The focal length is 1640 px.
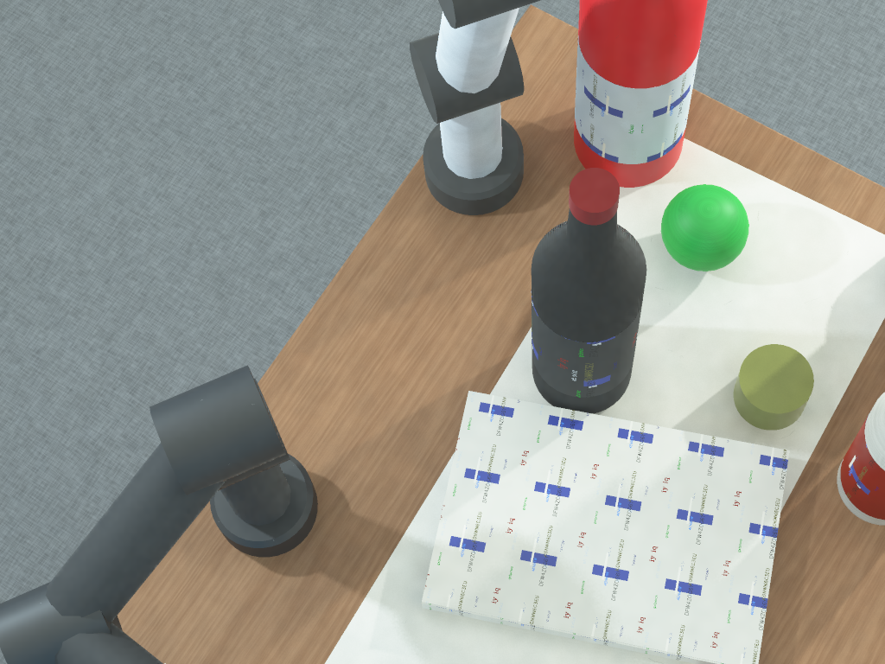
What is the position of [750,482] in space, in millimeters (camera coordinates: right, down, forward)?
(225, 110, 1195)

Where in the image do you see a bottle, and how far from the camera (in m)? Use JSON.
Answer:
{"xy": [587, 300], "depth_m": 1.053}

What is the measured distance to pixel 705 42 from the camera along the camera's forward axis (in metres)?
2.089

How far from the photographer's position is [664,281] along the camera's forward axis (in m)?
1.276

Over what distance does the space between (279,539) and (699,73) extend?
3.624ft

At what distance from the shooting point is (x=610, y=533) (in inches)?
46.72

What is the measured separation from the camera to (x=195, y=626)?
1195 mm

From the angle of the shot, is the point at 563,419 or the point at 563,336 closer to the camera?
the point at 563,336

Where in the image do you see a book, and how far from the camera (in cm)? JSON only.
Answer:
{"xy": [608, 531], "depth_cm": 118.7}

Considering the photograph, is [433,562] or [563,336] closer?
[563,336]

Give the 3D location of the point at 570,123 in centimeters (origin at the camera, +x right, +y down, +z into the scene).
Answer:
(10.4, -17.0, 133.3)

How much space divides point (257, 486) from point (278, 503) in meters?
0.060

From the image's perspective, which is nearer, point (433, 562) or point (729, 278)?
point (433, 562)

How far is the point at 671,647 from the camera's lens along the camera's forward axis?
115.4 cm

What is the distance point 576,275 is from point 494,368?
0.230 m

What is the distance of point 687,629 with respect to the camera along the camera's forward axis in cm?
115.8

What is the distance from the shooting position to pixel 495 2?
0.918 metres

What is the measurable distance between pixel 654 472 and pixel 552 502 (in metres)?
0.078

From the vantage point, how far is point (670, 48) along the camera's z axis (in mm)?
1121
